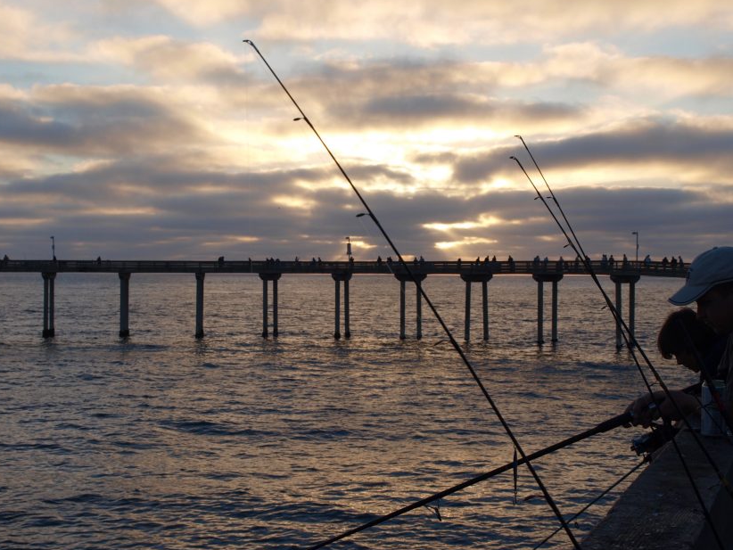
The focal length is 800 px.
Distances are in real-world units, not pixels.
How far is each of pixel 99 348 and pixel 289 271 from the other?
16127 mm

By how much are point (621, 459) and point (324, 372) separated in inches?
828

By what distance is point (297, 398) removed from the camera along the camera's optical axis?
28504 millimetres

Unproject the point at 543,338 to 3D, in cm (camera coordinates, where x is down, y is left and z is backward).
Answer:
(471, -1314, -5971)

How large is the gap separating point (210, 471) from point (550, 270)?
4103cm

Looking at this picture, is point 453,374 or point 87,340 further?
point 87,340

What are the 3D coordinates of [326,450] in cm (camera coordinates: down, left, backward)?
(420, 95, -1915)

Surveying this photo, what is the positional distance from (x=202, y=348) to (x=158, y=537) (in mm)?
37650

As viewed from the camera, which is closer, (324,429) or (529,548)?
(529,548)

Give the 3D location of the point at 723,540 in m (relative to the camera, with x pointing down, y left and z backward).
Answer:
(1.55, -2.08, -4.67)

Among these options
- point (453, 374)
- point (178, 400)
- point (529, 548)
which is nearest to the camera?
point (529, 548)

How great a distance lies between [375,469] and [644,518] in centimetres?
1300

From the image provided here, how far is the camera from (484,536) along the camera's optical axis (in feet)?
41.5

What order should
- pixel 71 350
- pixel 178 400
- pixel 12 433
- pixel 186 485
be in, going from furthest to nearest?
pixel 71 350
pixel 178 400
pixel 12 433
pixel 186 485

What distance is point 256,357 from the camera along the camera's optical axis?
43.9 m

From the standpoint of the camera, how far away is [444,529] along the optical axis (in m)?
13.3

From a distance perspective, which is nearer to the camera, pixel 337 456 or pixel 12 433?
pixel 337 456

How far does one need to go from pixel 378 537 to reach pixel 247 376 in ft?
74.9

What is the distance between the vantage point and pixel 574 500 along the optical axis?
46.4 ft

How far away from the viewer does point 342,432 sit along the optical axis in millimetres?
21560

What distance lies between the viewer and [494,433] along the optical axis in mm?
21422

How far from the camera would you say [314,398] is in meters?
28.6

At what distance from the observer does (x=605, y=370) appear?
1525 inches
